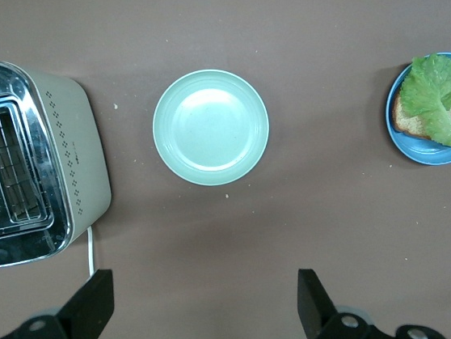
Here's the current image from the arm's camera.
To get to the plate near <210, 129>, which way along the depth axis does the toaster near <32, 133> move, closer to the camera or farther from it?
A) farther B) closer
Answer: A)
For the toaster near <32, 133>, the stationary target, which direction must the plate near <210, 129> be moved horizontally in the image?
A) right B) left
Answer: B)
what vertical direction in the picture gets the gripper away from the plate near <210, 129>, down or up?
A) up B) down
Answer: B)
